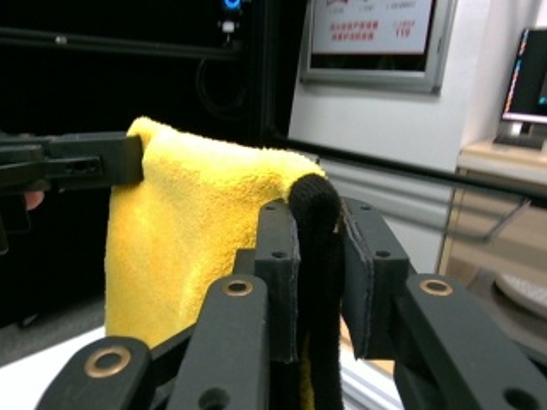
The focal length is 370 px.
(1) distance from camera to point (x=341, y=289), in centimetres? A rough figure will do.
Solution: About 9 cm.
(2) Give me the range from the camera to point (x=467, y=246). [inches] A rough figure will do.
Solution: 54 in or so.
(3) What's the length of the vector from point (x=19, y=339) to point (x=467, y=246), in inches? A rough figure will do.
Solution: I'd say 67 in.
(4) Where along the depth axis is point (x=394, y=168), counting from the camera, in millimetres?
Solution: About 1148 mm.
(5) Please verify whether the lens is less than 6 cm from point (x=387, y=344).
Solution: Nope.
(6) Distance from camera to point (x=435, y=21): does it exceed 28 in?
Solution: Yep.
